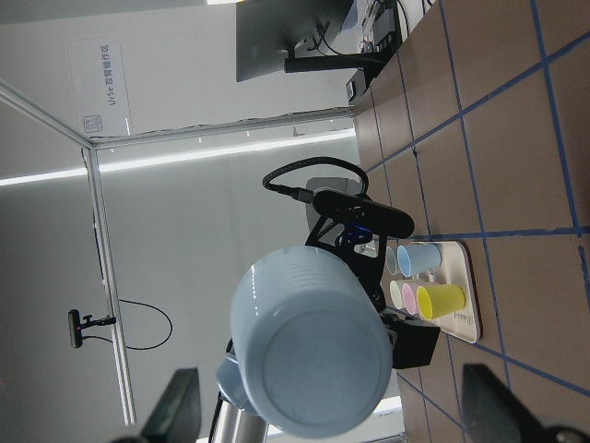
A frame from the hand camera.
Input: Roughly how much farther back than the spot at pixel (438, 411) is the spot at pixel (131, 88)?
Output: Just about 139.9cm.
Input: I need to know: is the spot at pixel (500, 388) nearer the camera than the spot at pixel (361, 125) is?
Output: Yes.
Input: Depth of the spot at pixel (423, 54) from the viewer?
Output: Estimated at 95.0cm.
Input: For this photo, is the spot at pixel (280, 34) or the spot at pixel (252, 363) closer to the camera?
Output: The spot at pixel (252, 363) is the nearer one.
